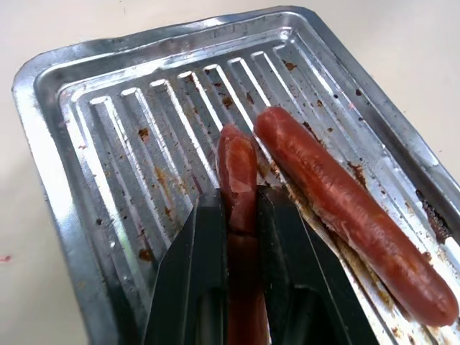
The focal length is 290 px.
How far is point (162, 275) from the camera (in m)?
0.063
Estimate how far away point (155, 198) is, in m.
0.103
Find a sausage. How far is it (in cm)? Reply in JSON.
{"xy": [343, 205], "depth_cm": 9.8}
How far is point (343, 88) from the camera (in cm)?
13.1
